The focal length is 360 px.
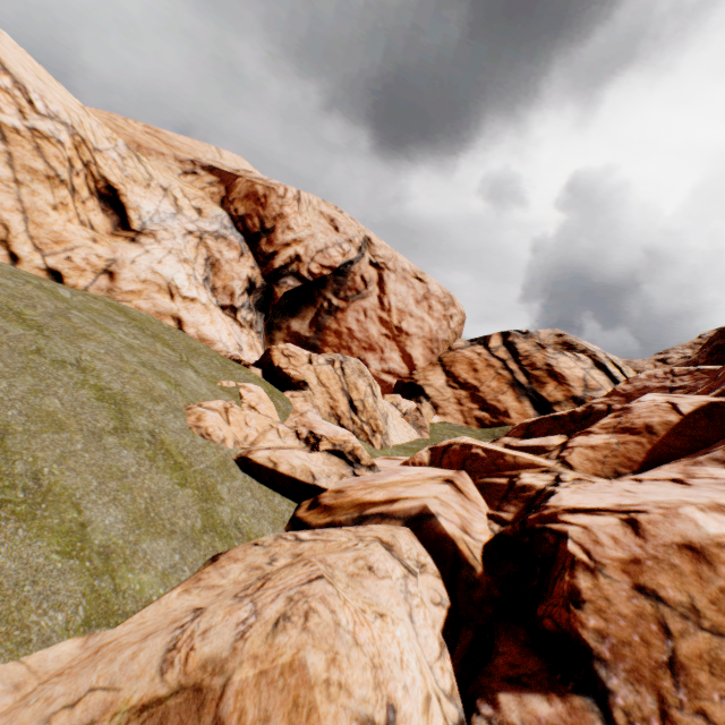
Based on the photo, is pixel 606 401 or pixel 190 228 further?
pixel 606 401

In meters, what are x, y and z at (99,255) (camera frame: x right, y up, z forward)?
(-14.51, 5.90, 19.97)

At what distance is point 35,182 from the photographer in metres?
17.2

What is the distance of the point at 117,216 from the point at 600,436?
28.2m

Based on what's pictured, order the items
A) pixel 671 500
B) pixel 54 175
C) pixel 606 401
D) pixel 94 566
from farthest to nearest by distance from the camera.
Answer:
pixel 606 401, pixel 54 175, pixel 671 500, pixel 94 566

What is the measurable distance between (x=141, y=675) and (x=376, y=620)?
126 inches

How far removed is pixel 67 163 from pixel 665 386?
39979 mm

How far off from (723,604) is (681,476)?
13.2 ft

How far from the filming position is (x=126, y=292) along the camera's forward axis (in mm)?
20594

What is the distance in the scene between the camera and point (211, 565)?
7.47 metres

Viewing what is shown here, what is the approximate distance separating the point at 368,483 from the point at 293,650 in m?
8.19

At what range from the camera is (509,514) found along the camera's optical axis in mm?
11062

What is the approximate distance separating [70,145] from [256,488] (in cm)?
2051

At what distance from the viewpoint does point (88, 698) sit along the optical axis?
427 cm

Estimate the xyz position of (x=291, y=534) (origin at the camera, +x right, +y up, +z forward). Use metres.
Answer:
(-1.71, -4.15, 8.77)

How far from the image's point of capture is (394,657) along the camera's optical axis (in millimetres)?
4980

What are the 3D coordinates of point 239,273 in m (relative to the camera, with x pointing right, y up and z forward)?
(-9.54, 6.90, 28.14)

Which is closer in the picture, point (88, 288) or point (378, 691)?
point (378, 691)

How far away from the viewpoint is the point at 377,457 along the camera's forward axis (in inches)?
764

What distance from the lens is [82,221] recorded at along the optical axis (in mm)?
19984

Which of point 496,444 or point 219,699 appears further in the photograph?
point 496,444

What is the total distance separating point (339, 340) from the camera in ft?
112

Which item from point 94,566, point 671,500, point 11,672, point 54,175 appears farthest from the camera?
point 54,175
